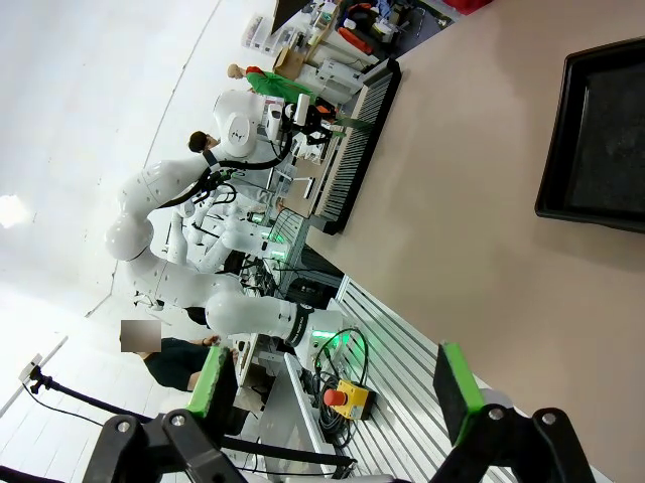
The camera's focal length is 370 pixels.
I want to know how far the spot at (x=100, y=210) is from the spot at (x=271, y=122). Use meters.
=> 4.93 m
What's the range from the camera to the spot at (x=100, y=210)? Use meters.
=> 4.63 m
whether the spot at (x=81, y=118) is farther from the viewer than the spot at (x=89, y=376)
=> Yep
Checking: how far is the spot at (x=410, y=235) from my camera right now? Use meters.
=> 0.58 m
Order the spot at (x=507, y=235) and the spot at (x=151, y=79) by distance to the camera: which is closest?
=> The spot at (x=507, y=235)
